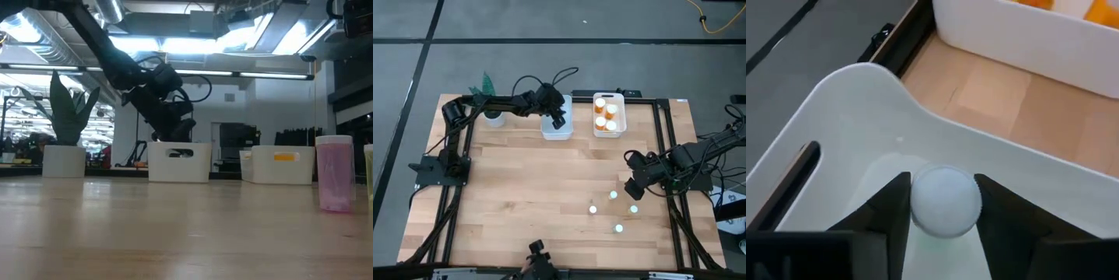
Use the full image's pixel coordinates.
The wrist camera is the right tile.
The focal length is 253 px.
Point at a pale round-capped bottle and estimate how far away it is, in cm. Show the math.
Location: (944, 200)
Endpoints: (943, 165), (949, 237)
Size in the image = sqrt((949 - 943)^2 + (237 - 165)^2) = 72 px
True size: about 2.5 cm
Depth = focal length * true size / size in the image = 253 * 2.5 / 72 = 8.8 cm
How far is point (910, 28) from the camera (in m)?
0.22
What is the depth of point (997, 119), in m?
0.19
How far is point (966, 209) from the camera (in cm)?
8.7
